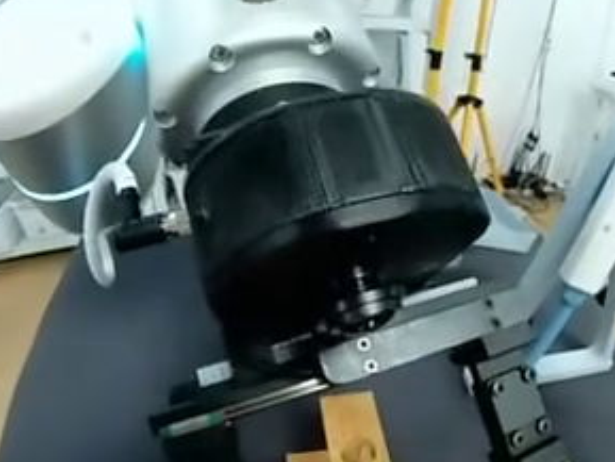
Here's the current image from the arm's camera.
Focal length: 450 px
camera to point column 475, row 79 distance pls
It's 182.1 cm away.

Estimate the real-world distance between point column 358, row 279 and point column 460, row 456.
I get 29.9 cm.

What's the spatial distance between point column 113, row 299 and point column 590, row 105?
About 282.3 cm.

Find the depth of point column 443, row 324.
About 13.3 cm.

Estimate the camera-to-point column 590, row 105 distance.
234.2 cm from the camera.

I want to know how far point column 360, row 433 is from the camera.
It's about 25.4 cm away.

